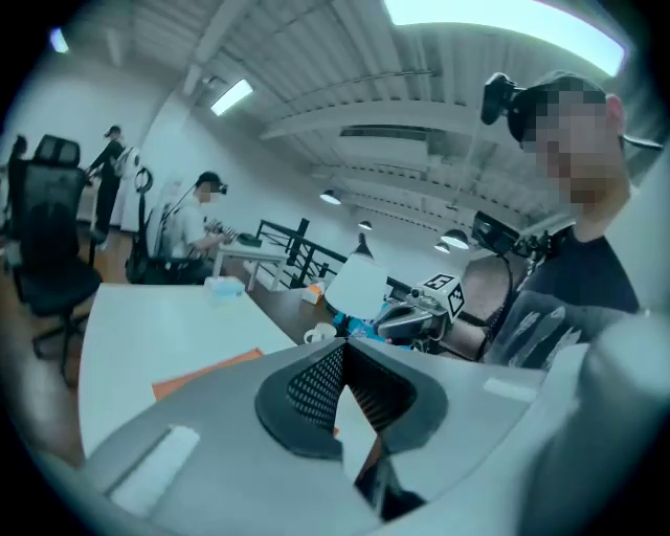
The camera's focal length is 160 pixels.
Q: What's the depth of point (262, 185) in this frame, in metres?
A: 3.47 m
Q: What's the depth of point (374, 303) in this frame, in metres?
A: 0.51 m
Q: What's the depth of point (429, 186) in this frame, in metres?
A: 2.66 m
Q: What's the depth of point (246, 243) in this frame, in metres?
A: 1.51 m
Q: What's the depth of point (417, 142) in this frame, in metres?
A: 1.49 m
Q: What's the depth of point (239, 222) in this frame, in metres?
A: 3.37 m
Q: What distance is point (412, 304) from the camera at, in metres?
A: 0.32 m
